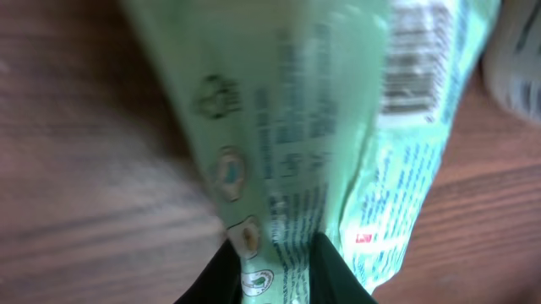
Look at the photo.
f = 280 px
As a shutter curtain closes across the frame starting from the right, which is hidden last, the barcode at pixel x=418, y=67 or the mint-green plastic snack packet at pixel x=314, y=84?
Answer: the mint-green plastic snack packet
Of the mint-green plastic snack packet at pixel x=314, y=84 and the barcode at pixel x=418, y=67, how many sit further left in the photo than the barcode at pixel x=418, y=67: none or one?
Answer: one
